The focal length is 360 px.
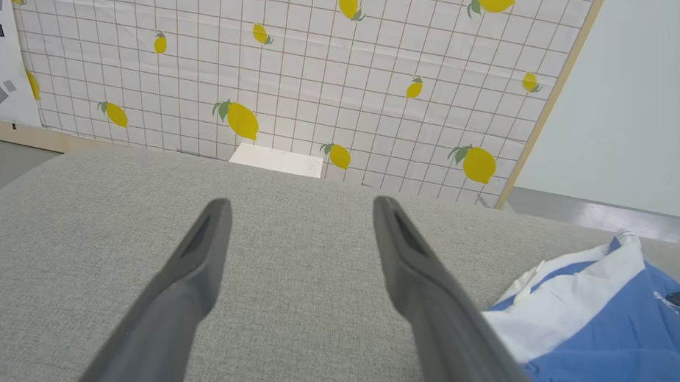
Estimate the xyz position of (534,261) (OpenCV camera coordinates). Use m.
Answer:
(0.169, 0.062, 0.342)

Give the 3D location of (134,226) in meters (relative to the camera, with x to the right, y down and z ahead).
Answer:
(-0.168, 0.029, 0.271)

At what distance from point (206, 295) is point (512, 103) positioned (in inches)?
35.03

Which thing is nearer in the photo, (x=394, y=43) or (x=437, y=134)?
(x=394, y=43)

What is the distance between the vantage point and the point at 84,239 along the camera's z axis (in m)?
0.25

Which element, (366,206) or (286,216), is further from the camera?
(366,206)

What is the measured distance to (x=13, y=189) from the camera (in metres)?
0.30

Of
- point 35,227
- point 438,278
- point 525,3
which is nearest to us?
point 438,278

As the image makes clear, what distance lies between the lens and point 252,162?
2.739 ft

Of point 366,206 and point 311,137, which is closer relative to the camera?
point 366,206

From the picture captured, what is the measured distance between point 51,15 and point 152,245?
835 mm

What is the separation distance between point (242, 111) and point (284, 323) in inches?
28.29

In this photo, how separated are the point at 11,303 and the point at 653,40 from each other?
1.27m

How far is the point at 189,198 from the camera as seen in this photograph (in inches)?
12.56

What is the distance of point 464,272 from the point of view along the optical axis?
1.006 feet

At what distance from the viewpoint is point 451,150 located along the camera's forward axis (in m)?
0.90

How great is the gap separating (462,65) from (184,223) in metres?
0.71

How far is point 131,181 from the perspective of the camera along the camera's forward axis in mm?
329

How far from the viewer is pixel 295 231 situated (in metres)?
0.30

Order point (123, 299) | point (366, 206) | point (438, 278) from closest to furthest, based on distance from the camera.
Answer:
point (438, 278)
point (123, 299)
point (366, 206)

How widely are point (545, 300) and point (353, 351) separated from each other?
131 mm

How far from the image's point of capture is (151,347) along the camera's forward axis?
6.0cm

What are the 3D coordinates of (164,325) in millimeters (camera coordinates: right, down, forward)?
(-33, 26, 64)
